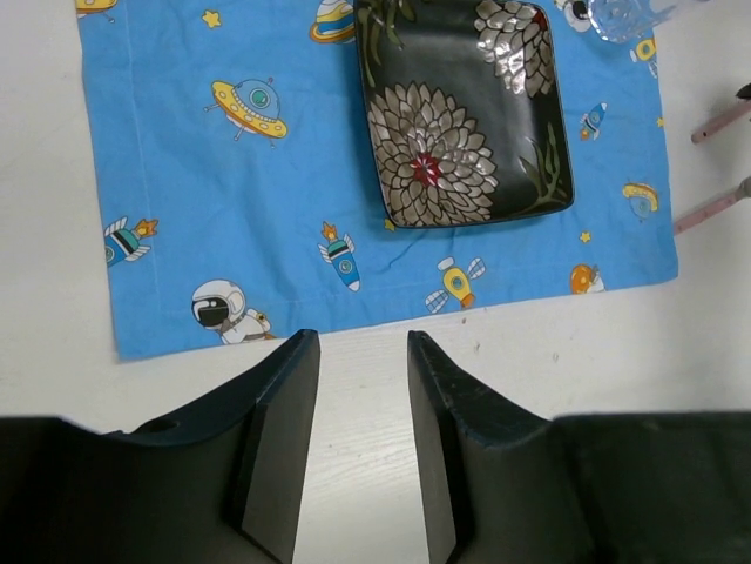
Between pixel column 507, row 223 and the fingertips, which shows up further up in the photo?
Pixel column 507, row 223.
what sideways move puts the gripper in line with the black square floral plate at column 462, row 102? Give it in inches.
3.1 inches to the right.
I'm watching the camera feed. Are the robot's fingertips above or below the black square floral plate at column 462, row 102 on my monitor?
Below.
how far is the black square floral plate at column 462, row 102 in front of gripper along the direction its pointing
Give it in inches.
11.5 inches.
